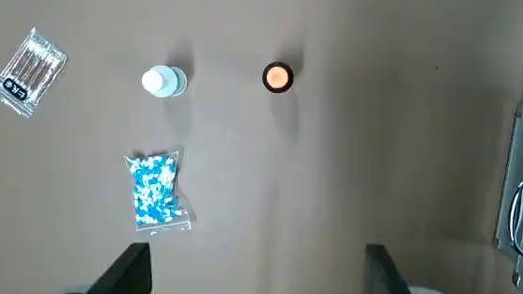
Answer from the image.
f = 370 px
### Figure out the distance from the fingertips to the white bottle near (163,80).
401 millimetres

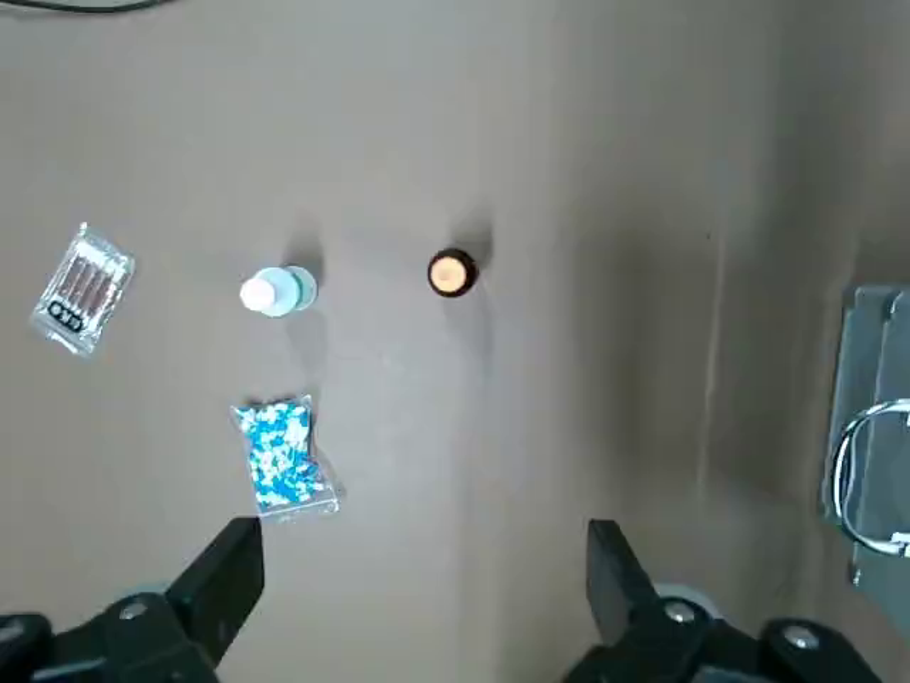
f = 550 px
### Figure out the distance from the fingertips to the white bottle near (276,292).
390 millimetres

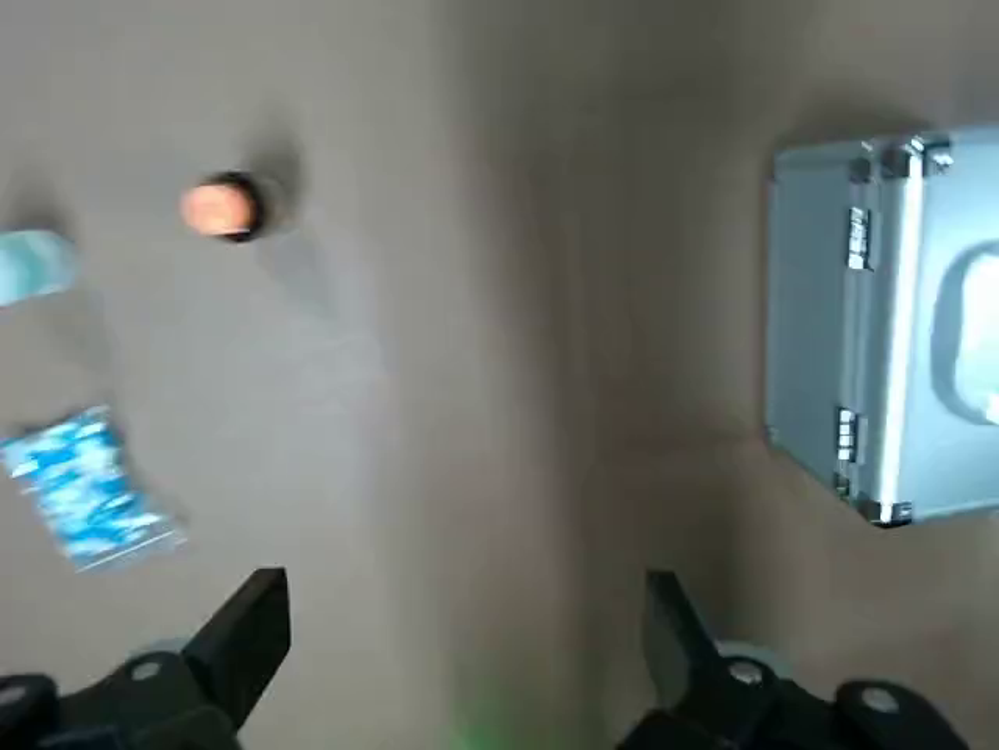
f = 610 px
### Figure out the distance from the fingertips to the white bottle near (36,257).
431 millimetres

